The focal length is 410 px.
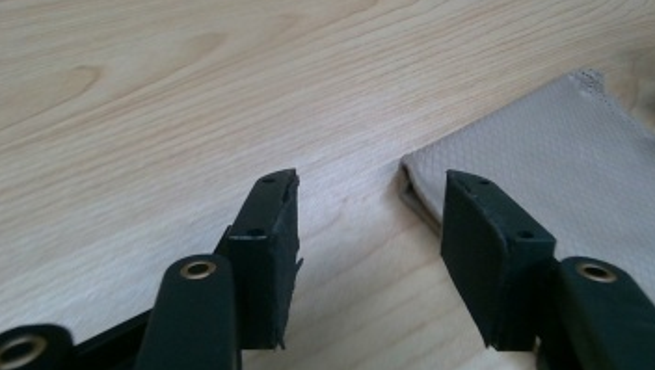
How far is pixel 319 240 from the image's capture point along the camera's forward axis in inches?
5.15

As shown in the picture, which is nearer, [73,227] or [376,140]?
[73,227]

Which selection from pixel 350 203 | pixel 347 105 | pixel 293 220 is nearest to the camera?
pixel 293 220

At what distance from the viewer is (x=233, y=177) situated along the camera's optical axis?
13.7 cm

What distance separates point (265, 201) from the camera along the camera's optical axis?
8.4 cm

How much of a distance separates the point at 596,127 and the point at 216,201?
168mm

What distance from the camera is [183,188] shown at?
0.132 metres

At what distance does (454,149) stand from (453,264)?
72 millimetres

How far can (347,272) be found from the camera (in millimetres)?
127

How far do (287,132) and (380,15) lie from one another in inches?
3.44

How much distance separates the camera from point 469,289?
0.280 ft

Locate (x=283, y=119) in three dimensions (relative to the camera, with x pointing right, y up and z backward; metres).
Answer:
(-0.017, 0.025, -0.153)

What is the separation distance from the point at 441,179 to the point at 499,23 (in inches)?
4.62

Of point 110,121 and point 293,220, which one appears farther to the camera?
point 110,121

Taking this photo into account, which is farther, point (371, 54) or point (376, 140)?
point (371, 54)

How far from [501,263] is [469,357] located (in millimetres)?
62

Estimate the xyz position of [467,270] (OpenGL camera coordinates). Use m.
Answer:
(0.030, -0.018, -0.086)

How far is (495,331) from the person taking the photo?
0.076 m

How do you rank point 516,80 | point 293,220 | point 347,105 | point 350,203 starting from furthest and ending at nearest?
1. point 516,80
2. point 347,105
3. point 350,203
4. point 293,220

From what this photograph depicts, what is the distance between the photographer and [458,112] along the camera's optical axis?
171 millimetres

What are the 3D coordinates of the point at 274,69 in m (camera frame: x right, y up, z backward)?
(-0.022, 0.047, -0.165)

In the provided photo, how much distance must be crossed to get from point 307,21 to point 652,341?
0.171 m

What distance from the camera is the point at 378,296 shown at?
0.410 ft
